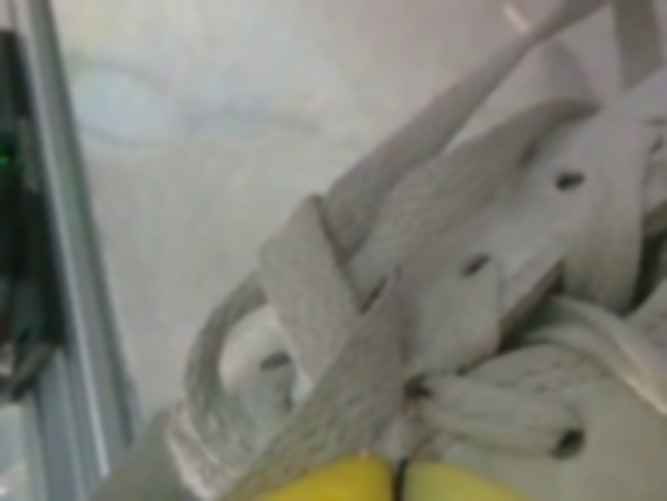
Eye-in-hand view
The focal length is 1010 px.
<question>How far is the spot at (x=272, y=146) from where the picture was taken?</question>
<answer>0.318 meters</answer>
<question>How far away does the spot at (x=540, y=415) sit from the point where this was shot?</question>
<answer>0.103 meters</answer>
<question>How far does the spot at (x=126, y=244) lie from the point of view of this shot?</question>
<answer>0.388 meters</answer>
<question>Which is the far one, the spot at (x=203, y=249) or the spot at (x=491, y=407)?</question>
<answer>The spot at (x=203, y=249)</answer>
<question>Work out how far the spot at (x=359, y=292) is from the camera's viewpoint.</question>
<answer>0.113 meters</answer>
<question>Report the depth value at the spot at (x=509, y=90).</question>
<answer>0.239 meters</answer>
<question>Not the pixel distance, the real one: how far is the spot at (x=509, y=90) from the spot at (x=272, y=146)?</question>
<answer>0.101 meters</answer>
